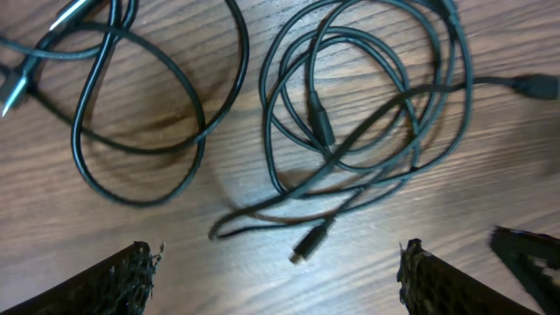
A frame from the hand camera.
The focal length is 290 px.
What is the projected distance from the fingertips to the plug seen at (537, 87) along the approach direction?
13.5 centimetres
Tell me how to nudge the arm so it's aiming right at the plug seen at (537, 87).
right 18.6 centimetres, then up 2.9 centimetres
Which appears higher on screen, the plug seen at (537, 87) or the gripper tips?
the plug seen at (537, 87)
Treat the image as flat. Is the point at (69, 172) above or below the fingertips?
above
